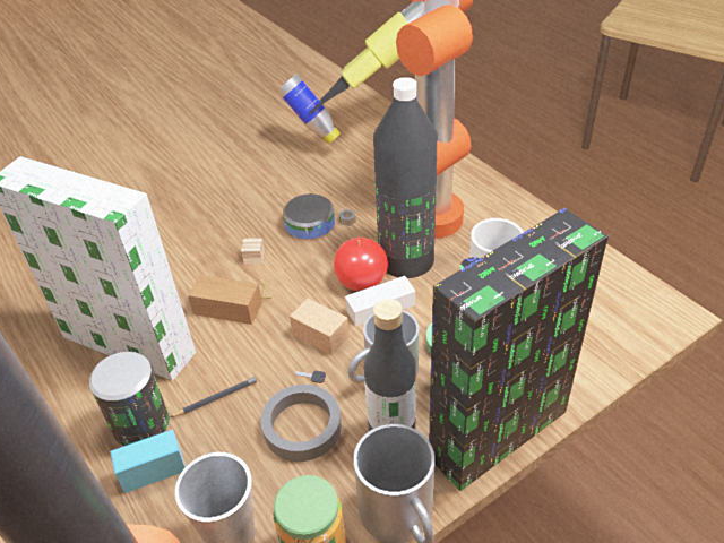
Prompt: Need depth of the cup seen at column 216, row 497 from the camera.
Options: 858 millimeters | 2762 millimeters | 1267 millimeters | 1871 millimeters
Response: 858 millimeters

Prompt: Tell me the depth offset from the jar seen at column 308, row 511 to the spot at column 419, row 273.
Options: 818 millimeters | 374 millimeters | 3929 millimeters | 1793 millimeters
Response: 374 millimeters

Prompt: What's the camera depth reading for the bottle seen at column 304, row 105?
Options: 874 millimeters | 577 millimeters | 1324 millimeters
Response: 1324 millimeters

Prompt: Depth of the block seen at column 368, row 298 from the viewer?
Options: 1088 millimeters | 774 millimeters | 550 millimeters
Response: 1088 millimeters

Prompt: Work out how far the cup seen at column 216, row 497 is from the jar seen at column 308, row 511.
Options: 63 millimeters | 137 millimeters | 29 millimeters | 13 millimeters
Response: 137 millimeters

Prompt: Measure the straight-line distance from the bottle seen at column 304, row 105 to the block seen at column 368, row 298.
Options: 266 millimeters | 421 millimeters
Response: 421 millimeters

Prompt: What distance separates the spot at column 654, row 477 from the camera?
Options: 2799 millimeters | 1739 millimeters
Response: 1739 millimeters

